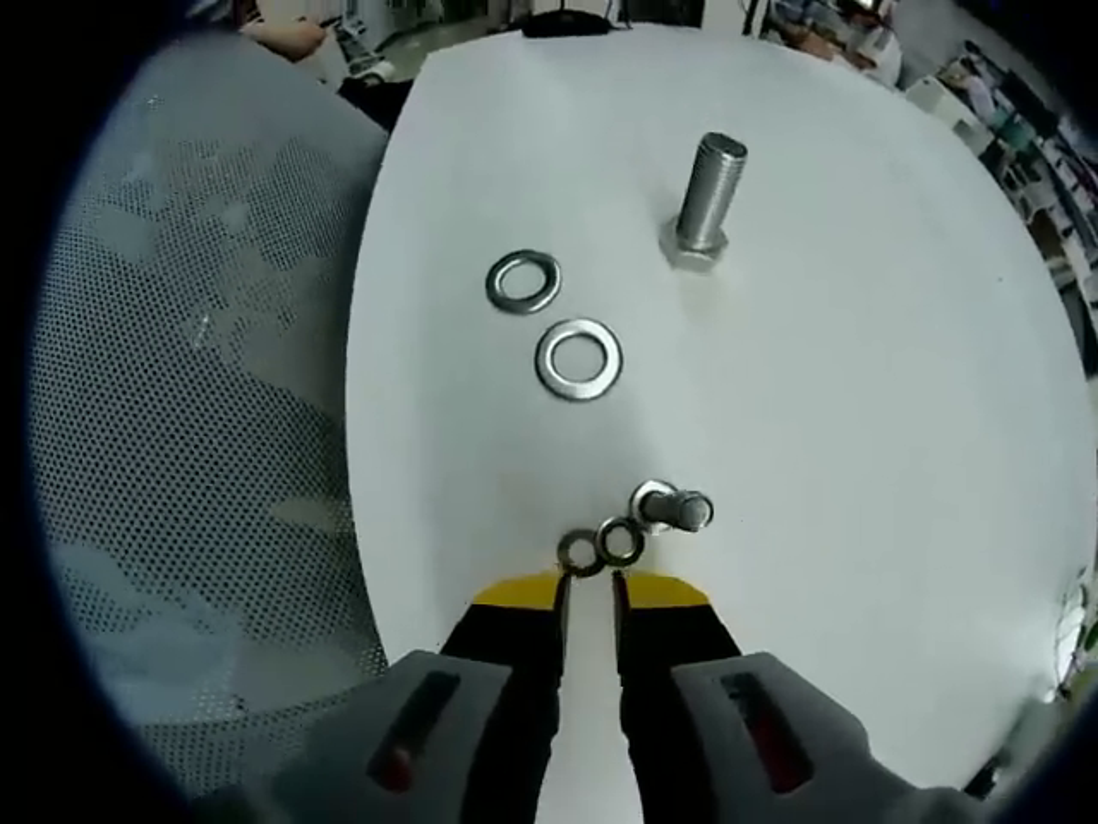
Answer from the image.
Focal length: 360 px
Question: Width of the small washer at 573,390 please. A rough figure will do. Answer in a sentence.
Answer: To grasp the small washer at 573,390, the gripper must open about 36 mm.

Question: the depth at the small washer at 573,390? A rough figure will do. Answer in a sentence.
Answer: Relative to the camera, the small washer at 573,390 sits at a depth of 148 mm.

